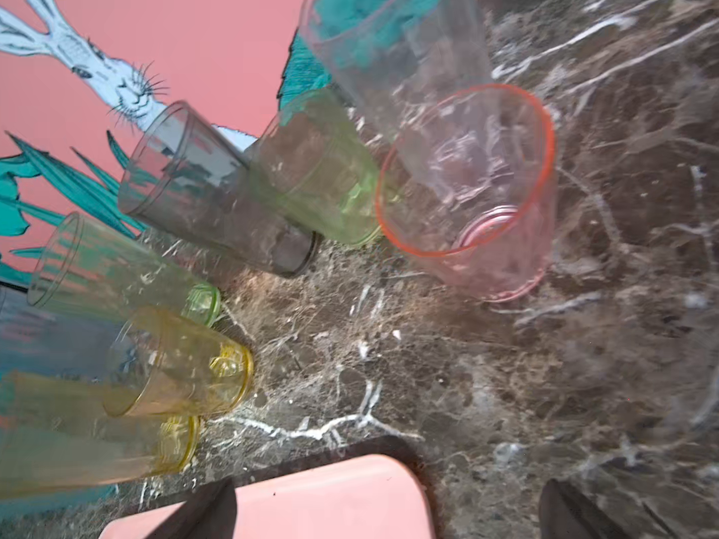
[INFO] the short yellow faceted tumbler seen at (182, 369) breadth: 7.4 centimeters
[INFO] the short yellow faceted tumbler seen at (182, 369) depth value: 26.0 centimeters
